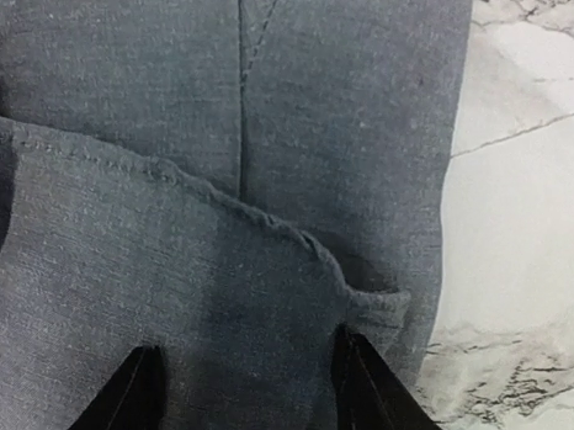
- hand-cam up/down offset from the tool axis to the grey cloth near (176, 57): 6.4 centimetres up
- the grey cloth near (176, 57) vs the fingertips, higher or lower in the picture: higher
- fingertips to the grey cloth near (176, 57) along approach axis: 3.8 centimetres
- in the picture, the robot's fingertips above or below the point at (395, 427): above
